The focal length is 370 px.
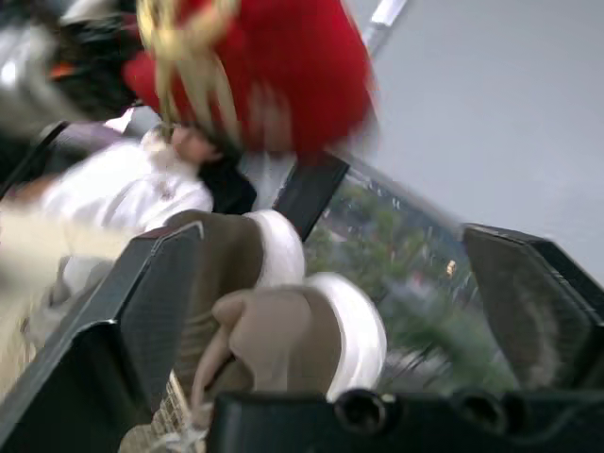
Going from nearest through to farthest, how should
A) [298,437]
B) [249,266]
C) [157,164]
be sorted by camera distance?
[298,437] < [249,266] < [157,164]

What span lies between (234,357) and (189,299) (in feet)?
0.569

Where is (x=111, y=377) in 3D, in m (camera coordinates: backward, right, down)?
(-0.063, -0.033, 0.027)

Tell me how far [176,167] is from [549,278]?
97.4 centimetres

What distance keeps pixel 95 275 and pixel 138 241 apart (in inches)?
9.92

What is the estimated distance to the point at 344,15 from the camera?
0.442ft

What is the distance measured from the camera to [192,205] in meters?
0.933

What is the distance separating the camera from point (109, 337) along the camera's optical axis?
59 millimetres

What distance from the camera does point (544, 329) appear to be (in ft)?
0.229

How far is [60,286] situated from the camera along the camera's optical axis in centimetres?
27.5

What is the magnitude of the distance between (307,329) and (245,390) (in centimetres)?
6.7

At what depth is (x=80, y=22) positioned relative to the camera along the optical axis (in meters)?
0.226

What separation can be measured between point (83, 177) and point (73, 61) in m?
0.803

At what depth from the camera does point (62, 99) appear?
22.5 cm

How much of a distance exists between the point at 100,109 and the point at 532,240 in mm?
246

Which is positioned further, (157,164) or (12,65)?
(157,164)

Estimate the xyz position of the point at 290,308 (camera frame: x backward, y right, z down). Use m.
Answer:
(-0.232, -0.008, 0.053)

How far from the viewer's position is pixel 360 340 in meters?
0.239

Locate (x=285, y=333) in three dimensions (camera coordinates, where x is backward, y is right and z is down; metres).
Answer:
(-0.220, -0.010, 0.066)

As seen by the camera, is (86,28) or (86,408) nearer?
(86,408)

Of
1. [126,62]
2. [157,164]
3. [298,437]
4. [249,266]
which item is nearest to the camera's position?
[298,437]

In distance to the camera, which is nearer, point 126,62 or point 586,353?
point 586,353

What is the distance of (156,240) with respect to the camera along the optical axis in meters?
0.078
